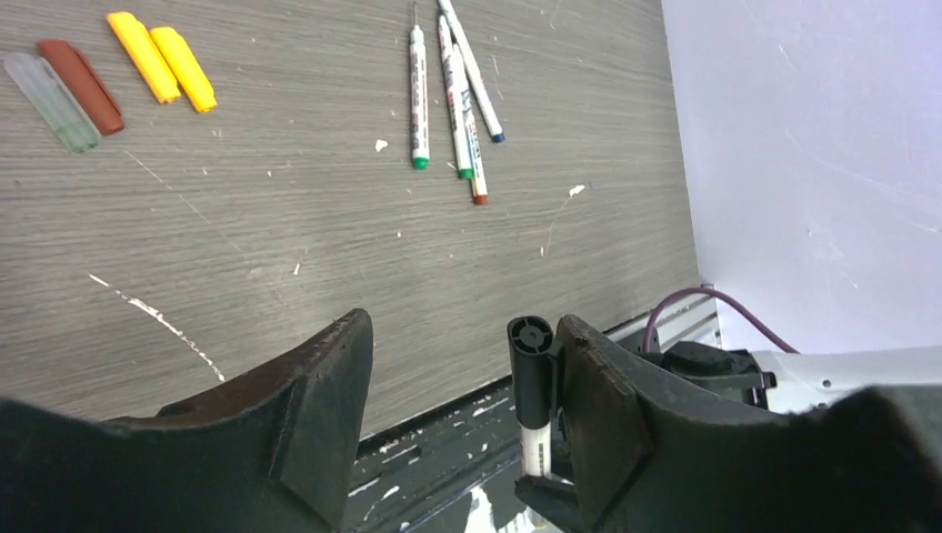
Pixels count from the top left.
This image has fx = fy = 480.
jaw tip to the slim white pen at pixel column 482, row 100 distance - 29.2 centimeters
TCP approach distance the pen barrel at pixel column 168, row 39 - 15.8 centimeters
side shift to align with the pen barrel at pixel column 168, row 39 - Left: 14.9 centimeters
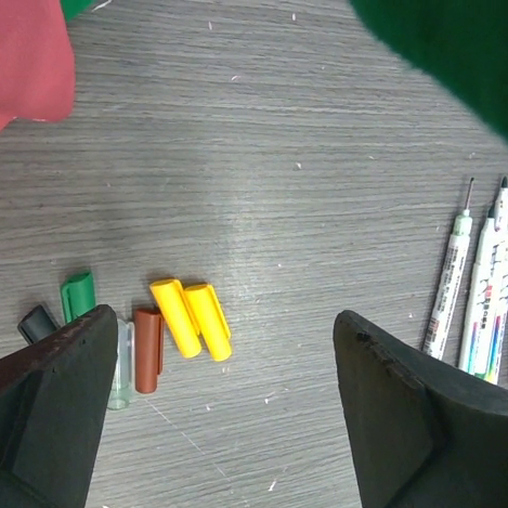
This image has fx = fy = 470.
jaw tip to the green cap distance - 8.5 centimeters
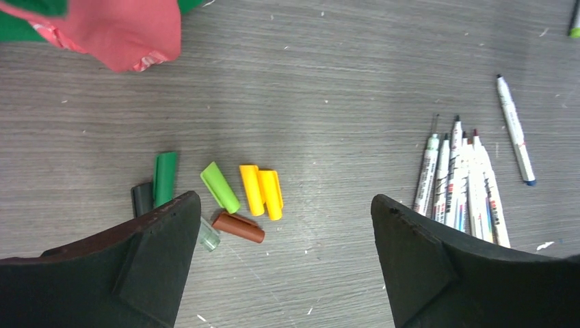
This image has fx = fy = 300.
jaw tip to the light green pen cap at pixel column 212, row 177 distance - 8.8 centimeters
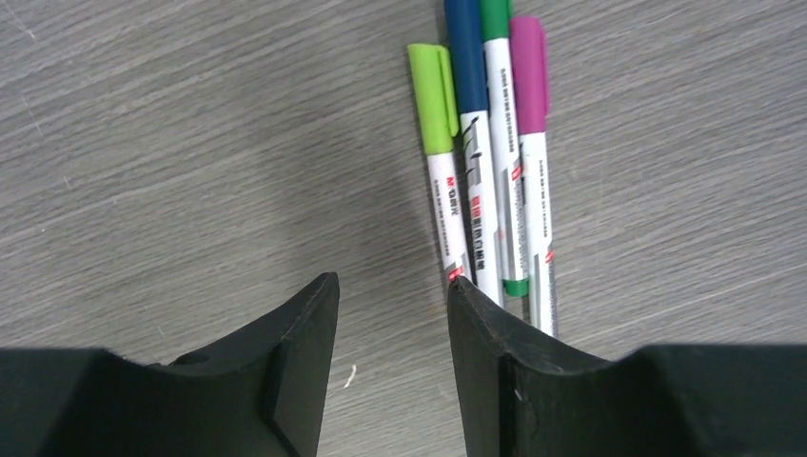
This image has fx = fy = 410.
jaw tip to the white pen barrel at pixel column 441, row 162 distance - 5.0 centimeters
